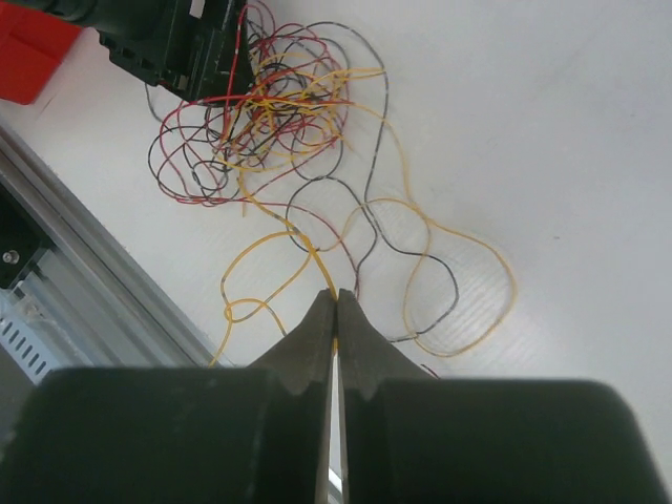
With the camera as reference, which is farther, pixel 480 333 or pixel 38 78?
pixel 38 78

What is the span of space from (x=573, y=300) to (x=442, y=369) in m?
0.111

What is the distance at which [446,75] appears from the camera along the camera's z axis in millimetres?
319

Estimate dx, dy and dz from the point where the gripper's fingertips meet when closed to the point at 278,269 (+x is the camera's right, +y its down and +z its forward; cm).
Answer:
(-4.8, -0.4, 19.8)

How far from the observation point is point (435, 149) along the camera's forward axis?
0.321 meters

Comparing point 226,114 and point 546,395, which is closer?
point 546,395

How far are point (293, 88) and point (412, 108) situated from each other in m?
0.100

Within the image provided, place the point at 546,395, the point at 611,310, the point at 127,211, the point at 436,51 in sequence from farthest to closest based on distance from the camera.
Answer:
the point at 127,211, the point at 436,51, the point at 611,310, the point at 546,395

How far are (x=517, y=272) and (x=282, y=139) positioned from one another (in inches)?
8.52

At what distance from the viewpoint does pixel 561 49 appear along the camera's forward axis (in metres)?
0.302

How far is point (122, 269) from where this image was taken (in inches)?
14.92

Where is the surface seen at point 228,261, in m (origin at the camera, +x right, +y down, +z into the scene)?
(-0.095, 0.008, 0.357)

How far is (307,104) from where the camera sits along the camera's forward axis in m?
0.337

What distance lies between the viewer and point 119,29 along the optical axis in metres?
0.236

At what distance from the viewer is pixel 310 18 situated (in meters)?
0.341

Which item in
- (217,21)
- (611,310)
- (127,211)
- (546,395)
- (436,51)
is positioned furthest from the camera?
(127,211)

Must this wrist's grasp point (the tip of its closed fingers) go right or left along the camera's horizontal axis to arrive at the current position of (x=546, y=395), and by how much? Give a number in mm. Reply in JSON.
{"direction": "right", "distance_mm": 18}

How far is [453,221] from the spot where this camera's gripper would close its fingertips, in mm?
198

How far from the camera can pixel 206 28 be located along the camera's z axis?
9.88 inches

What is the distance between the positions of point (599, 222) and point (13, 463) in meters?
0.348

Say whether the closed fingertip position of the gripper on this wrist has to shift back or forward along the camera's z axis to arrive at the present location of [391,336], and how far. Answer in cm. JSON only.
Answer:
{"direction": "forward", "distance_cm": 18.1}

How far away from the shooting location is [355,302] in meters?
0.130

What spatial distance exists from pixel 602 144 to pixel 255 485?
1.138 feet

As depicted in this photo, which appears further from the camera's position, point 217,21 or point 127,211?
point 127,211

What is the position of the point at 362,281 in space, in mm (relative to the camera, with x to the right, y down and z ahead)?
(21, 24, 334)

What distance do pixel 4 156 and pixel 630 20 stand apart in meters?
0.559

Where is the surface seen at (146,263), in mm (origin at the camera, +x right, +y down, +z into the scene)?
(-175, 9, 373)
